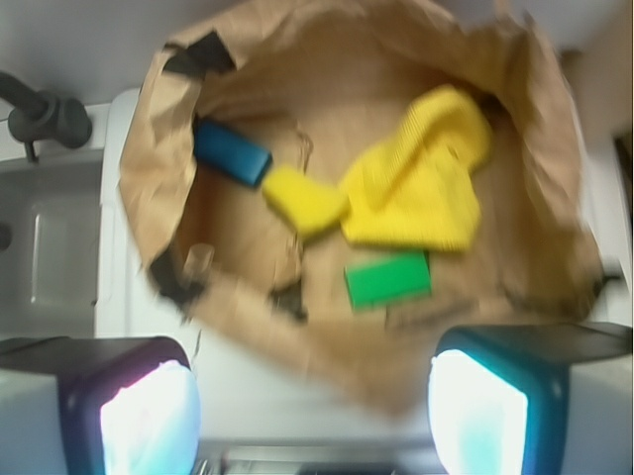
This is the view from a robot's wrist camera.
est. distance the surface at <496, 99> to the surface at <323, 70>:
5 inches
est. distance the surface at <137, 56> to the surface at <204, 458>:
13 inches
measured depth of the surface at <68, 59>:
10 inches
